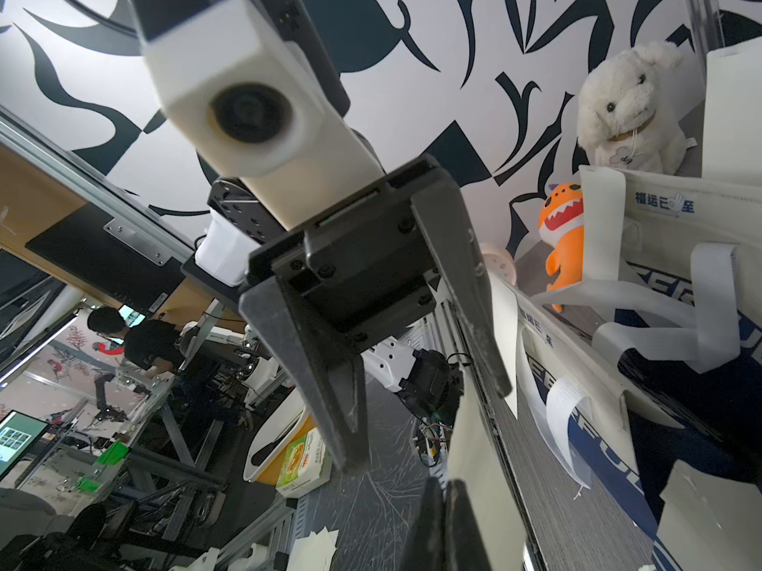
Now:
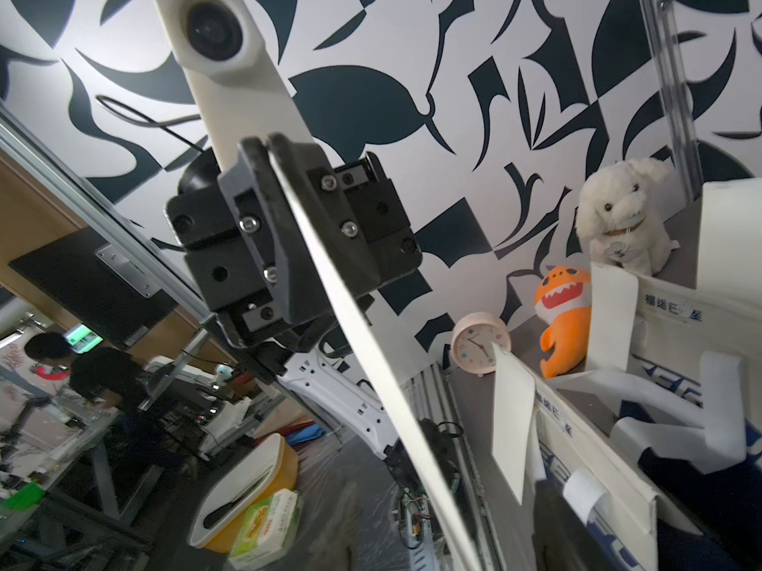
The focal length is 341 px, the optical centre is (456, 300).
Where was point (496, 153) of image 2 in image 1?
[485, 63]
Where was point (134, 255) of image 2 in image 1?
[138, 226]
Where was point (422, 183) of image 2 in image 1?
[407, 111]
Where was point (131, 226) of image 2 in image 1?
[127, 196]
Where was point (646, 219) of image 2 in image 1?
[656, 116]
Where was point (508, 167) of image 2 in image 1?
[499, 78]
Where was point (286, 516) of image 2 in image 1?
[320, 450]
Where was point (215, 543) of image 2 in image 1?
[264, 477]
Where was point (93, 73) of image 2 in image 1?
[49, 35]
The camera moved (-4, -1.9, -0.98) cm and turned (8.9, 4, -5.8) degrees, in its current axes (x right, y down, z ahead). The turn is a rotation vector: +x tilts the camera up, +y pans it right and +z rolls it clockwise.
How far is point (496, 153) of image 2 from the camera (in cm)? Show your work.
Same point in image 1: (485, 63)
Lens distortion: small, but non-square pixels can throw off triangulation
Depth ≈ 70.1 cm
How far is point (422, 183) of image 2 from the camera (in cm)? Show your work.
Same point in image 1: (407, 111)
Lens distortion: small, but non-square pixels can throw off triangulation
Depth ≈ 69.3 cm
